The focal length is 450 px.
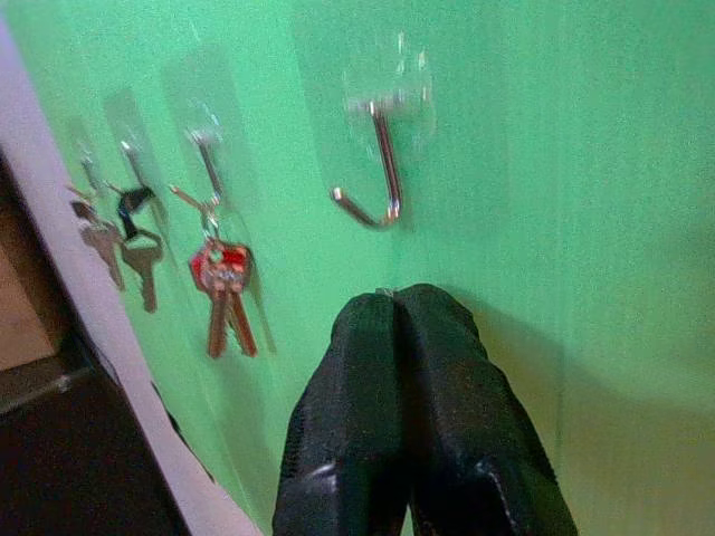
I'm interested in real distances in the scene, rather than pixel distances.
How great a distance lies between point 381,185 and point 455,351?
0.138 ft

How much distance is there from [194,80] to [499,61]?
10.7 cm

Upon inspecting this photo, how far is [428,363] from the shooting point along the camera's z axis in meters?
0.07

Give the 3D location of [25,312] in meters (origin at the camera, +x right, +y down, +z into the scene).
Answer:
(-0.508, 0.074, 0.688)

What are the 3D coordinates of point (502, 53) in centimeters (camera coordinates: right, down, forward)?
(2.3, -3.3, 7.0)

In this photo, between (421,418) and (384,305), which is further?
(384,305)

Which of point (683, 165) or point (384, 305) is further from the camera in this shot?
point (384, 305)

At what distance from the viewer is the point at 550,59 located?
0.215 ft

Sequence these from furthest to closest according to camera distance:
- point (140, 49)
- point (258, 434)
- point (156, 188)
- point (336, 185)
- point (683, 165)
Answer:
point (258, 434)
point (156, 188)
point (140, 49)
point (336, 185)
point (683, 165)

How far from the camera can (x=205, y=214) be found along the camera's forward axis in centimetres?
16.6

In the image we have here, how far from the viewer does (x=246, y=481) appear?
305 millimetres

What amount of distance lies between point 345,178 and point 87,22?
16.7 cm

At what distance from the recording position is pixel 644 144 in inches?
2.40

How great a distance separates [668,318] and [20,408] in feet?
2.54

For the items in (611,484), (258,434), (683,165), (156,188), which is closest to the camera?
(683,165)

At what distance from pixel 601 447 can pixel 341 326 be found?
54 millimetres

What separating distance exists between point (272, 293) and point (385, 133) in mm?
87

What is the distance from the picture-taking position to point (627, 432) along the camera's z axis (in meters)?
0.08

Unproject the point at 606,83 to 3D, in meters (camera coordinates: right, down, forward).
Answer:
(0.034, -0.025, 0.062)

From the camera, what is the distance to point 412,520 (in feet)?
0.22

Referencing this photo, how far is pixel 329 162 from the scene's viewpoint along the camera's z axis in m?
0.11

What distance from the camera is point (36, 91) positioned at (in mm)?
324

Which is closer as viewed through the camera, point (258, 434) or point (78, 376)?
point (258, 434)
